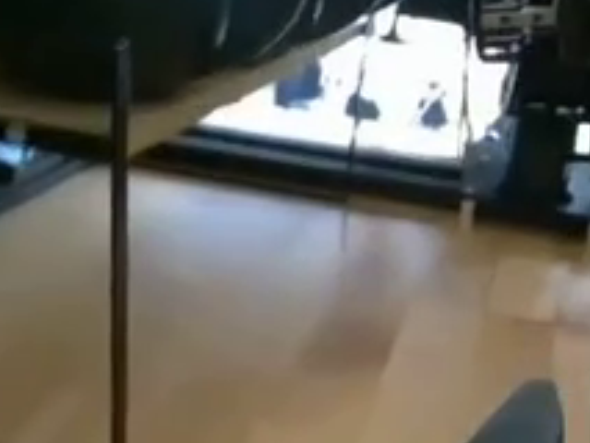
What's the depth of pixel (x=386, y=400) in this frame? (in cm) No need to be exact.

46

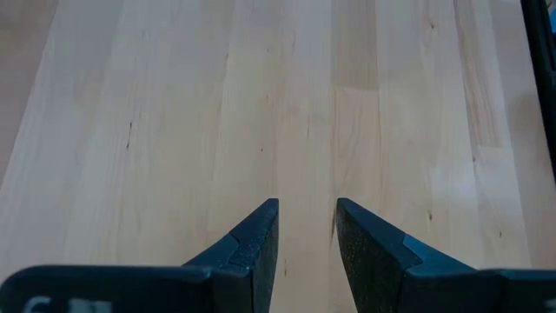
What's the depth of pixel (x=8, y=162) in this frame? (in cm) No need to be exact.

19

